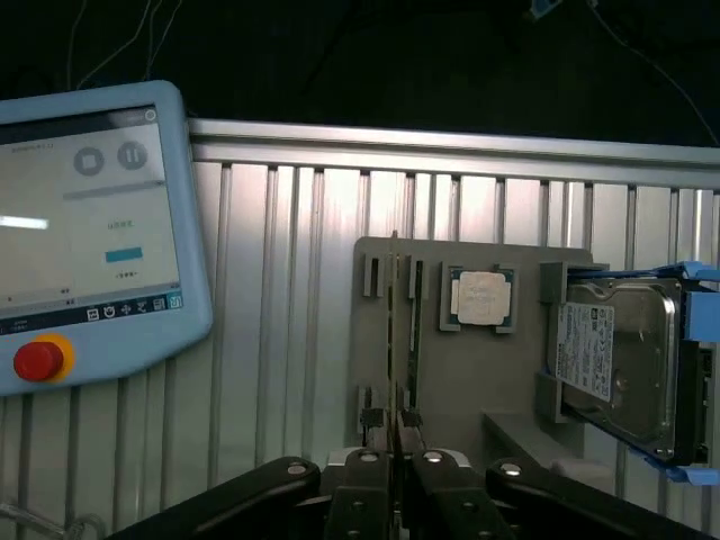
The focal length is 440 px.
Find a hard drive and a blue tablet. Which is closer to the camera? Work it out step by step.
Hard drive: pixel (633, 376), depth ≈ 26.2 cm
Blue tablet: pixel (106, 295), depth ≈ 34.3 cm
Depths: 26.2 < 34.3
Closer to the camera: hard drive
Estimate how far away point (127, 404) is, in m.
0.374
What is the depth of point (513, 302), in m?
0.368
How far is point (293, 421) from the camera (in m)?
0.377
